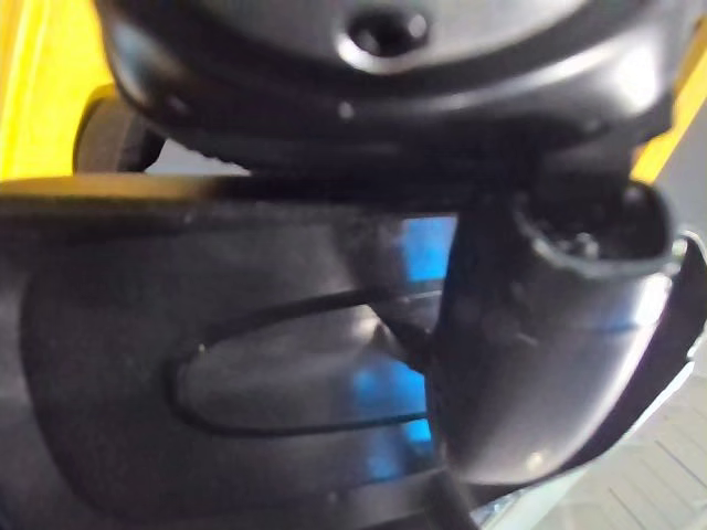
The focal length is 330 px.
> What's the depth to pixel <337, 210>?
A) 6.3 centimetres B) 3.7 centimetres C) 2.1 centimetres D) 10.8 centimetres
A
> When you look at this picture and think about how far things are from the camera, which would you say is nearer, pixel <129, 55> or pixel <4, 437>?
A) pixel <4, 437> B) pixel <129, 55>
B
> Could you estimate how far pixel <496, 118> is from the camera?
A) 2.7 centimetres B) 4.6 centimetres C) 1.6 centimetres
B
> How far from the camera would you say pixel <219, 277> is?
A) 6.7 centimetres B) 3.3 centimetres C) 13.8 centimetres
A
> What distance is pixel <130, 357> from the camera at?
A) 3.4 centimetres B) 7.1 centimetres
B
